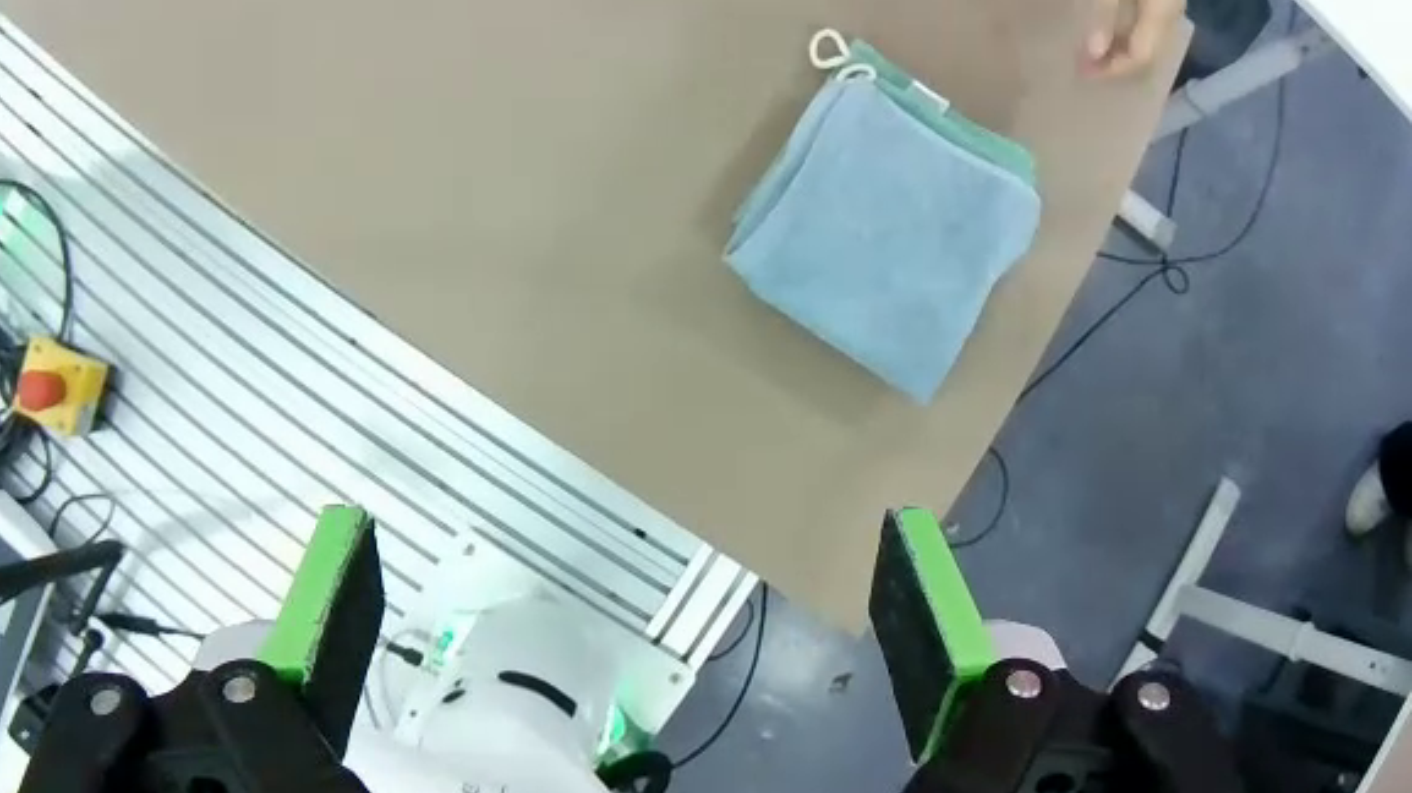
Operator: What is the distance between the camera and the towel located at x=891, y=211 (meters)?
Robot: 0.591 meters
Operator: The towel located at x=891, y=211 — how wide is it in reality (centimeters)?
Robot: 17.2 centimeters
